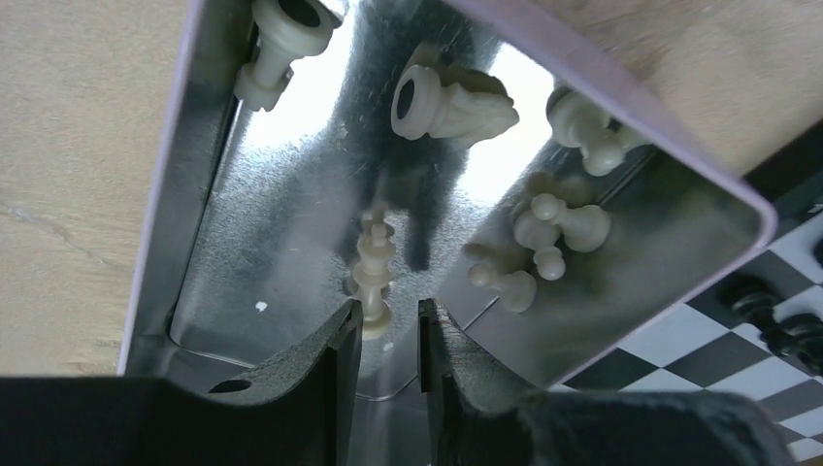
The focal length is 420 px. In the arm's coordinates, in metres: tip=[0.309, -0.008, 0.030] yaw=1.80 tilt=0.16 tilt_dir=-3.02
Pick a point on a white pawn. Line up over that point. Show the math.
White pawn: pixel (584, 222)
Going straight down, the gripper lands at: (395, 307)
Offset right in the picture ~ 0.059 m
Offset up in the picture ~ 0.036 m
Picture right, in the arm's axes = (cos(yaw), sin(yaw)) = (cos(1.80), sin(1.80)) = (-0.227, 0.974)
Picture up, in the arm's axes = (-sin(yaw), cos(yaw)) = (-0.974, -0.227)
Move = offset right * picture right + offset up * picture up = 0.059 * (-0.227, 0.974) + 0.036 * (-0.974, -0.227) = (-0.048, 0.049) m
Goal = tip + move = (0.309, -0.008) + (-0.048, 0.049) = (0.261, 0.041) m
Length of the move = sqrt((-0.048)**2 + 0.049**2) = 0.069 m
Lined up before the move (within 0.02 m)? 0.069 >= 0.02, so no
